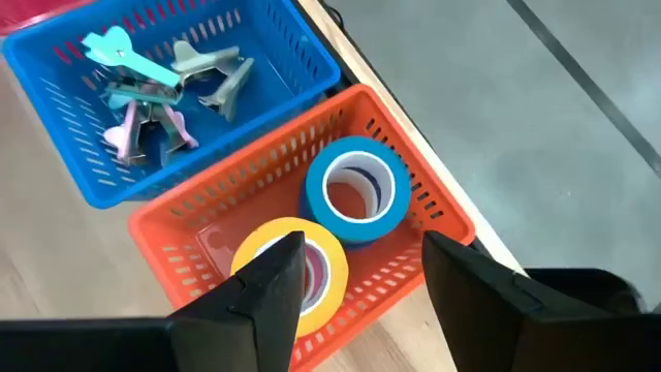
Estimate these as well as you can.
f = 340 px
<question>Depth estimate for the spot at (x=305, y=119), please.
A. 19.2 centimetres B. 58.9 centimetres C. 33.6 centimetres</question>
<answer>A</answer>
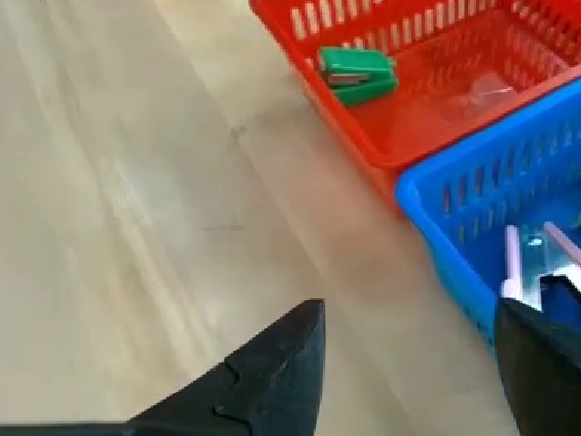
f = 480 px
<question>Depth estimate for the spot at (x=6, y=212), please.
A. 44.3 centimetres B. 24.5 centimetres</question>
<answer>B</answer>
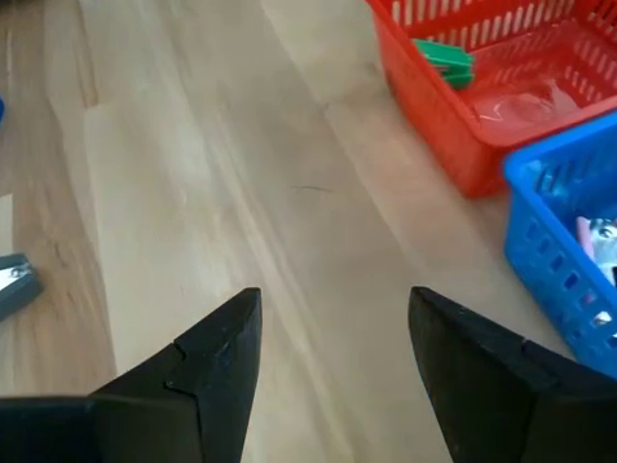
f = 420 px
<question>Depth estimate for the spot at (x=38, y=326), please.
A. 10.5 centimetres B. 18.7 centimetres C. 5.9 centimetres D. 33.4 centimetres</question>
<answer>B</answer>
